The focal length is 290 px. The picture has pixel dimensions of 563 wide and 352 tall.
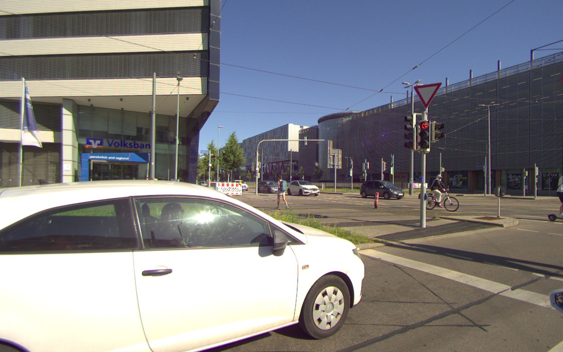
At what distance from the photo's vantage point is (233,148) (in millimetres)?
36251

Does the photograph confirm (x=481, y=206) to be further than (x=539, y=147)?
No

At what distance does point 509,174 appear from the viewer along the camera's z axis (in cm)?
5554

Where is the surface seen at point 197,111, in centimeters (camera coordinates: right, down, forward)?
(-952, -704, 3177)

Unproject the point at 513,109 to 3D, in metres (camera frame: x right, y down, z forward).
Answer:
(43.38, -12.49, 54.50)

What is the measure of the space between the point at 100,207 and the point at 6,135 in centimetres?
3527

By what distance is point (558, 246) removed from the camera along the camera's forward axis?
6529 millimetres

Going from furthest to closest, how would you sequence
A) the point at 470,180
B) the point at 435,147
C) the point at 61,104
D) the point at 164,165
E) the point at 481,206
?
the point at 435,147 → the point at 470,180 → the point at 164,165 → the point at 61,104 → the point at 481,206

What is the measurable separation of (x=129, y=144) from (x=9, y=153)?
11421 millimetres

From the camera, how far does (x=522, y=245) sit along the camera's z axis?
6556mm

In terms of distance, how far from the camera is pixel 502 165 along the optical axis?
56219 mm

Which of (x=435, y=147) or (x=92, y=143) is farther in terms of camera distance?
(x=435, y=147)

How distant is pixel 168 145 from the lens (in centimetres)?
3283

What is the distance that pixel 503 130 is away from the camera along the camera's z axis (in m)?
56.2

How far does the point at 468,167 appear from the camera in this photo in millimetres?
62171

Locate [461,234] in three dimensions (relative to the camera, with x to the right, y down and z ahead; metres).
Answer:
(4.75, 1.46, 7.73)

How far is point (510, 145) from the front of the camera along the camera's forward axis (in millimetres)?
55184

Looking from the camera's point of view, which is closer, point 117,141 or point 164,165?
point 117,141

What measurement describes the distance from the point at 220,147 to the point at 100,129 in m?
13.5

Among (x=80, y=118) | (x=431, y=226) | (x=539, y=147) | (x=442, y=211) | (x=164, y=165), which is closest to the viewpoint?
(x=431, y=226)

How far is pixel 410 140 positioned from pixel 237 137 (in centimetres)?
2967

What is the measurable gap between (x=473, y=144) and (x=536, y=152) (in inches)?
431

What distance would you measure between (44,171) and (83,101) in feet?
26.2
